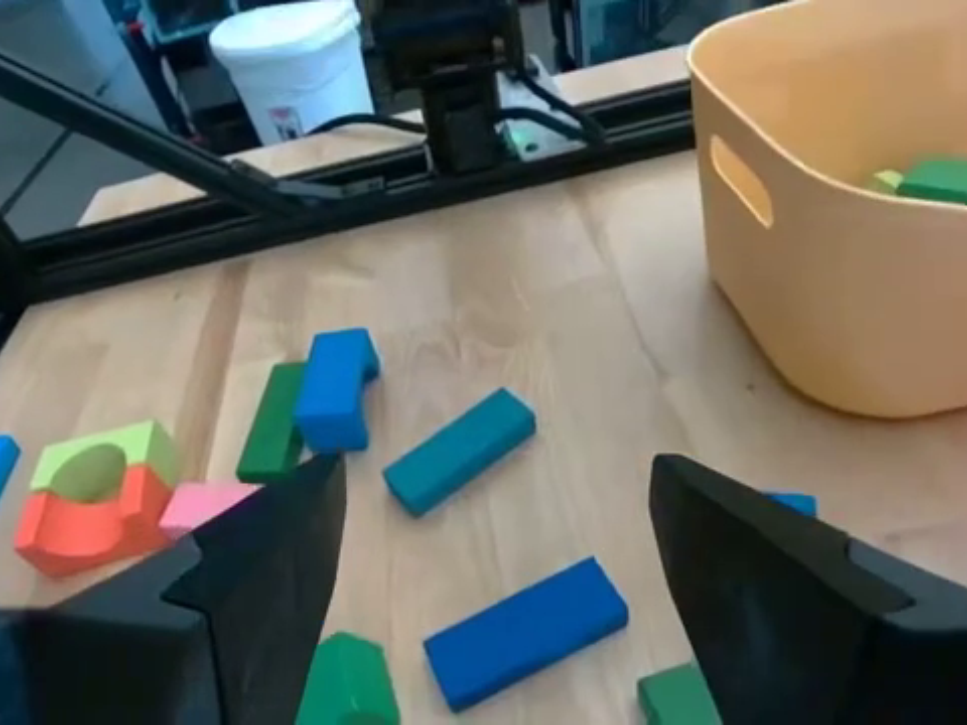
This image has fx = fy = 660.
Would it be a mistake to describe the blue block seen at (565, 613) as being to the right of the green bar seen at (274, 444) in this photo?
A. yes
B. no
=> B.
Suppose the picture is mirrored top-to-bottom. Is the blue block seen at (565, 613) then to the left or right of the green bar?
A. right
B. left
=> A.
